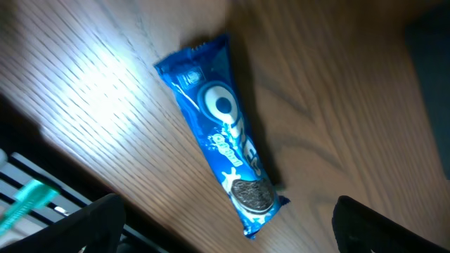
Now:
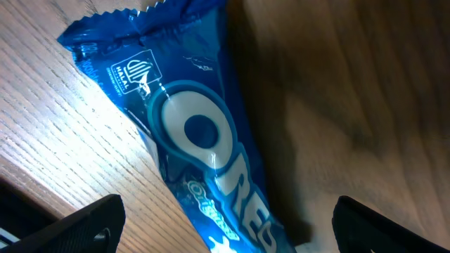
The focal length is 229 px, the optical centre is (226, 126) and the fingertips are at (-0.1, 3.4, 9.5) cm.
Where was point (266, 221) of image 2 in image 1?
[254, 156]
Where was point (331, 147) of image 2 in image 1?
[286, 117]
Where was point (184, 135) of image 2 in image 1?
[215, 107]
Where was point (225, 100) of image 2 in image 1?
[232, 89]
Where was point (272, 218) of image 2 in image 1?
[257, 155]
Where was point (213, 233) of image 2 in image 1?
[225, 168]
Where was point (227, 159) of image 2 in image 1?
[235, 119]
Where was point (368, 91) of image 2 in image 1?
[302, 83]
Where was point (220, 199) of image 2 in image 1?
[232, 141]
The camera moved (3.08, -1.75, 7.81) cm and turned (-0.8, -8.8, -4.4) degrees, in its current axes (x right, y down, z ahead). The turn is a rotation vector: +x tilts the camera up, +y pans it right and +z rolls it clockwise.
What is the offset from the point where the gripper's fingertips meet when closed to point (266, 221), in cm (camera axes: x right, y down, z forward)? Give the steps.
In image 1: (254, 156)
Lens distortion: small
With the camera's turn undone = (254, 156) rotated by (0.8, 8.8, 4.4) degrees = (288, 157)
Disparity in y = 157 - 221 = -64 px
Pixels from centre = 157 - 126 = 31 px
Depth = (focal length * move down - pixels from centre * move ahead) / disparity = (229 * (-1.75) - 31 * 7.81) / (-64) = (-400.75 - 242.11) / (-64) = -642.86 / (-64) = 10.0 cm
Right of the camera = (x - centre x) * depth / focal length = (266 - 226) * 10.0 / 229 = 1.7 cm
Down from the camera = (y - centre y) * depth / focal length = (221 - 126) * 10.0 / 229 = 4.1 cm
From the fingertips = (right, down, depth) - fingertips = (1.7, 4.1, 10.0) - (-0.1, 3.4, 9.5) = (1.8, 0.7, 0.5) cm
Is that point where the fingertips would close? yes
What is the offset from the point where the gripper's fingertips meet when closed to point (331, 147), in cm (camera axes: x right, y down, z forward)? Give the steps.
In image 1: (286, 117)
Lens distortion: small, but the parallax is too slight for a reliable depth
Depth: about 12.0 cm
Right of the camera = (x - centre x) * depth / focal length = (331 - 226) * 12.0 / 229 = 5.5 cm
Down from the camera = (y - centre y) * depth / focal length = (147 - 126) * 12.0 / 229 = 1.1 cm
From the fingertips = (right, down, depth) - fingertips = (5.5, 1.1, 12.0) - (-0.1, 3.4, 9.5) = (5.6, -2.3, 2.5) cm
Is that point where the fingertips would close? no
